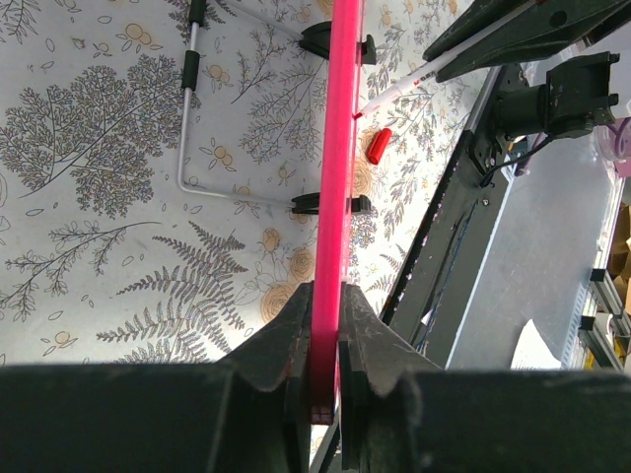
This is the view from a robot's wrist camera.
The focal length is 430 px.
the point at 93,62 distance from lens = 27cm
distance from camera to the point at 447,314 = 51cm
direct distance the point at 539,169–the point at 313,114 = 48cm
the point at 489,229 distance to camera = 58cm
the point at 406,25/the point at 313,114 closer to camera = the point at 313,114
